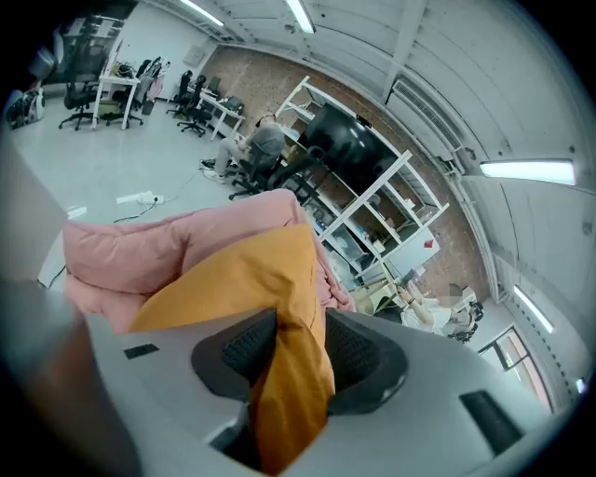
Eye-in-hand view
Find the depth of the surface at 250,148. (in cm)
142.5 cm.
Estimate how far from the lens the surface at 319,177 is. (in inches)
96.1 in.
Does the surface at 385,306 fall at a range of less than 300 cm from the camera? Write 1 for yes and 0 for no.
1
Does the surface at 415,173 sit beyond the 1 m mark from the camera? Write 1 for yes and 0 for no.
1
